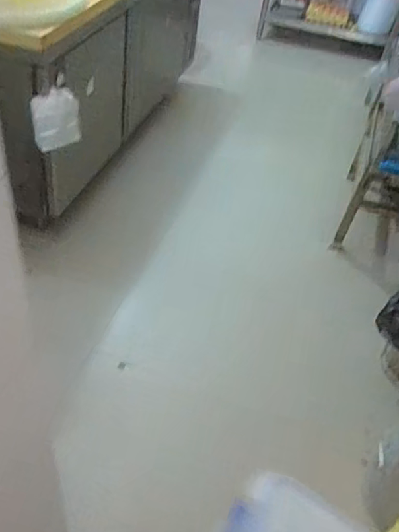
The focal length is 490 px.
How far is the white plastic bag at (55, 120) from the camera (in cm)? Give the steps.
Endpoints: (52, 86), (52, 151)
True size: about 21.0 cm
Apparent size = 151 - 86 = 65 px
Distance = focal length * true size / apparent size = 490 * 21.0 / 65 = 158.3 cm
